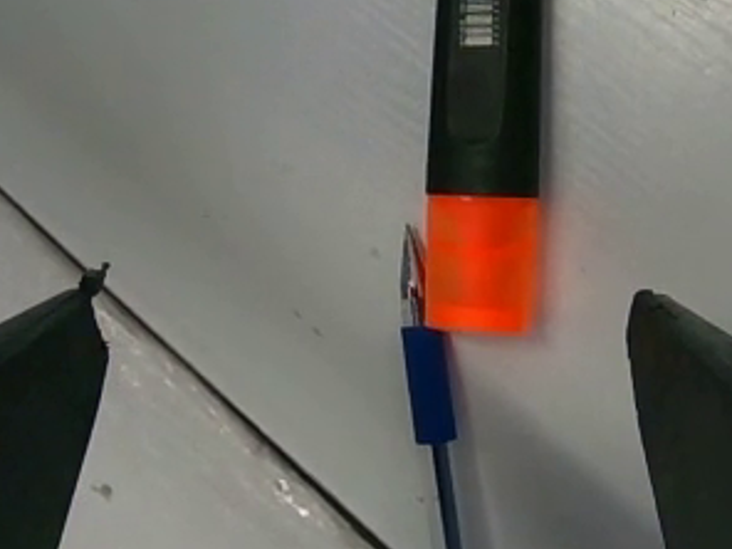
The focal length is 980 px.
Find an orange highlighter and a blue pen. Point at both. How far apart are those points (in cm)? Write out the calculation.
Orange highlighter: at (485, 117), depth ≈ 22.4 cm
Blue pen: at (424, 344), depth ≈ 23.9 cm
Difference across the image ≈ 5.7 cm
Depth difference = 23.9 - 22.4 = 1.5 cm
Total distance = √(difference across the image² + depth difference²) = √(5.7² + 1.5²) = 5.9 cm
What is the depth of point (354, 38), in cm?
25.3
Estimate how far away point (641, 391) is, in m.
0.14
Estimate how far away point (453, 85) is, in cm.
22.8
